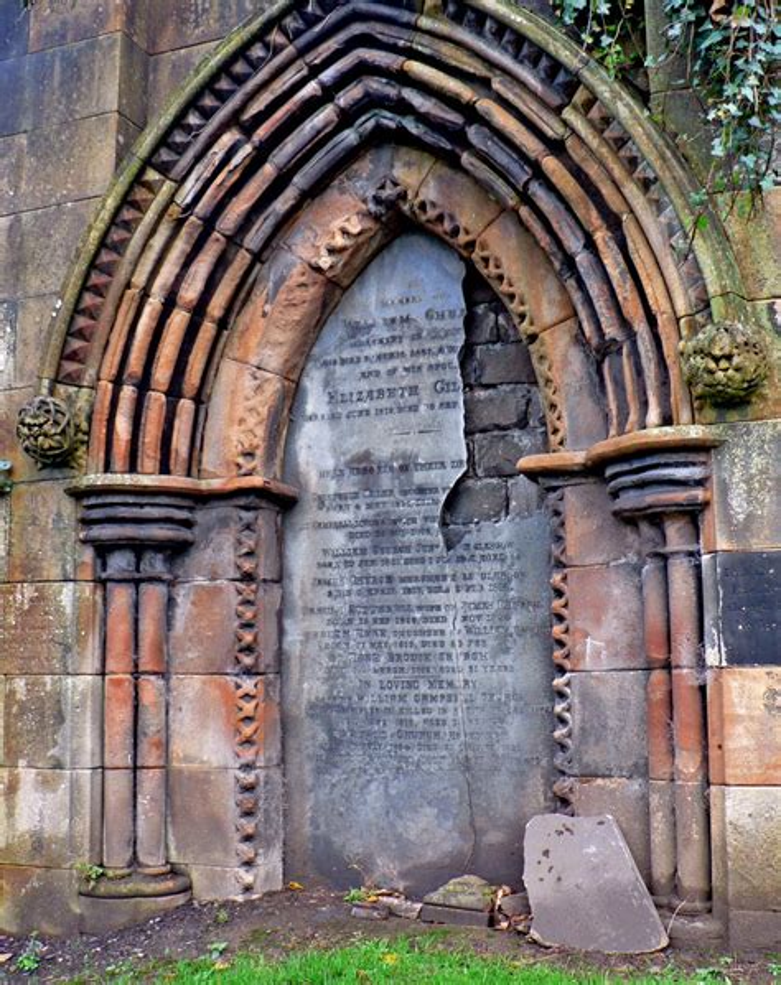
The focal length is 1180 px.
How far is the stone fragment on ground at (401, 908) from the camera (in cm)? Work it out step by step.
Endpoints: (379, 901), (421, 909)
Actual size ~ 19.7 cm
Size in the image = sqrt((421 - 379)**2 + (909 - 901)**2) = 43 px
Distance from the camera = focal length * actual size / size in the image = 1180 * 19.7 / 43 = 540.6 cm
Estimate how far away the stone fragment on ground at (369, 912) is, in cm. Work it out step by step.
Endpoints: (350, 910), (389, 912)
Actual size ~ 18.3 cm
Size in the image = sqrt((389 - 350)**2 + (912 - 910)**2) = 39 px
Distance from the camera = focal length * actual size / size in the image = 1180 * 18.3 / 39 = 553.7 cm
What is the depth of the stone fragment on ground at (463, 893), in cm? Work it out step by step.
Endpoints: (425, 896), (493, 904)
Actual size ~ 31.3 cm
Size in the image = sqrt((493 - 425)**2 + (904 - 896)**2) = 68 px
Distance from the camera = focal length * actual size / size in the image = 1180 * 31.3 / 68 = 543.1 cm
